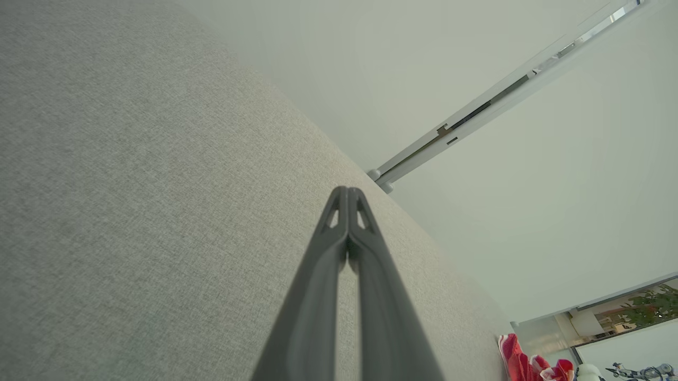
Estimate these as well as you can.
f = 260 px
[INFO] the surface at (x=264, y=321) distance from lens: 0.190m
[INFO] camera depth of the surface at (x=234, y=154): 0.255m
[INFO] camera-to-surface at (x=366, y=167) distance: 0.879m
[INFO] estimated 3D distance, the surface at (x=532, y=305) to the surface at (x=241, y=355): 1.427m
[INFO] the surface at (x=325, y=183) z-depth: 0.342m
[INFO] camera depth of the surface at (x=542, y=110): 0.703m
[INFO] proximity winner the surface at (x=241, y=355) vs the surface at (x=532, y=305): the surface at (x=241, y=355)
